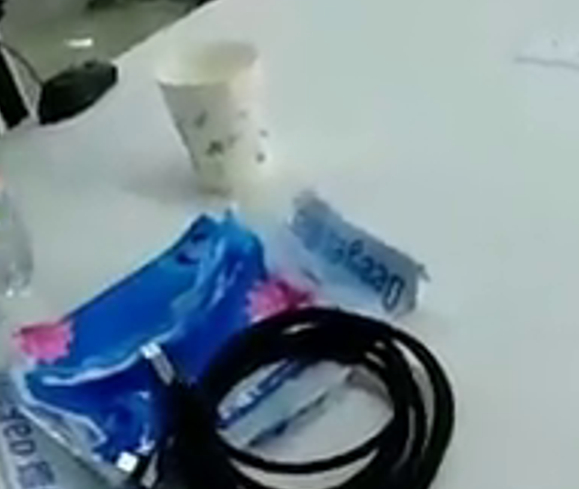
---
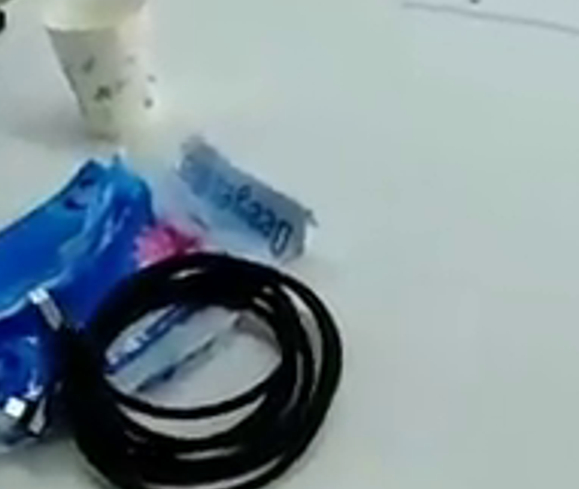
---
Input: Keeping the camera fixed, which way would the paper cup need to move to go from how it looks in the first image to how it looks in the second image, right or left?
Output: left
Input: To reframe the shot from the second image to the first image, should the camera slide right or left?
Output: left
